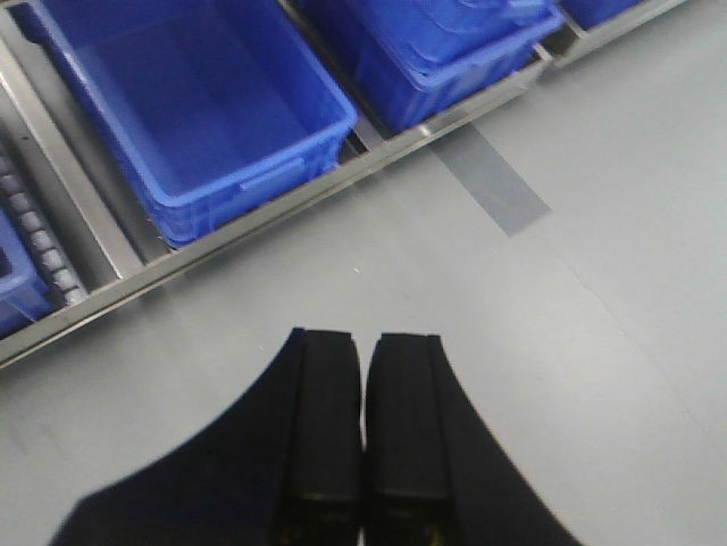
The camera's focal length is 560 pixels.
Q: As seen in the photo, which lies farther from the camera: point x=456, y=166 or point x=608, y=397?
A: point x=456, y=166
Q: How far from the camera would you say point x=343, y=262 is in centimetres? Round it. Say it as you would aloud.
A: one hundred twenty centimetres
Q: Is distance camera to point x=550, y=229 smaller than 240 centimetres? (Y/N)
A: Y
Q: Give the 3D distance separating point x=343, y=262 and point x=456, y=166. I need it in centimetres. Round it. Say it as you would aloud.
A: thirty-nine centimetres
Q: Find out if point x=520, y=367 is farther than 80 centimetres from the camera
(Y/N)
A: Y
